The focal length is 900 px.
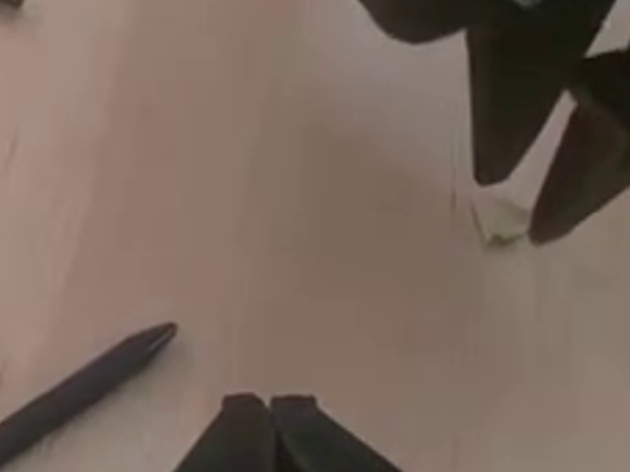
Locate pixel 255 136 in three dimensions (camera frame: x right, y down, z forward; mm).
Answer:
(-20, -32, 300)

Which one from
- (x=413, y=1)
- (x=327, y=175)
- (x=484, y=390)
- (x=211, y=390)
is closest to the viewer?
(x=413, y=1)

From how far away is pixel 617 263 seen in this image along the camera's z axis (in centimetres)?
30.7

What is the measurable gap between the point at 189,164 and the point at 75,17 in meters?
0.069

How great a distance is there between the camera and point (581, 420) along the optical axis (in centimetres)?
27.6

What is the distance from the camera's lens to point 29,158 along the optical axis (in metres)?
0.276

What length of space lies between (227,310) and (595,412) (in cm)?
11.2

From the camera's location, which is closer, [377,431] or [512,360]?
[377,431]

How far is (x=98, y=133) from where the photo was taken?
0.938 feet

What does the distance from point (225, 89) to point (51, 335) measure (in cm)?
10.5

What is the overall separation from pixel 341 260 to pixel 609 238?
0.298 feet

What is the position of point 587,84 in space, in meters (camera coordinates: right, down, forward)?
(0.060, -0.034, 0.220)

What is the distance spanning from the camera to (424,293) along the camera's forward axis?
11.21 inches

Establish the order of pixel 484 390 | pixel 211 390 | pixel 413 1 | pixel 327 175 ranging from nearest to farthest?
pixel 413 1
pixel 211 390
pixel 484 390
pixel 327 175

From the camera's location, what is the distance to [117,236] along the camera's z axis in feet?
0.885

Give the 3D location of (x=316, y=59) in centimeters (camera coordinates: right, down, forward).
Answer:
(-0.1, -6.0, 32.2)

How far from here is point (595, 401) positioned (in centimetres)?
28.0

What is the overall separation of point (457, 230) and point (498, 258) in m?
0.015

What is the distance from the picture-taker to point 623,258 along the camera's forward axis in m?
0.309

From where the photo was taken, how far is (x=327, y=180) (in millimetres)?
297

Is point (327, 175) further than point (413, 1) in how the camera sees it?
Yes

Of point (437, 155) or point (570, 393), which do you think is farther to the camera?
point (437, 155)
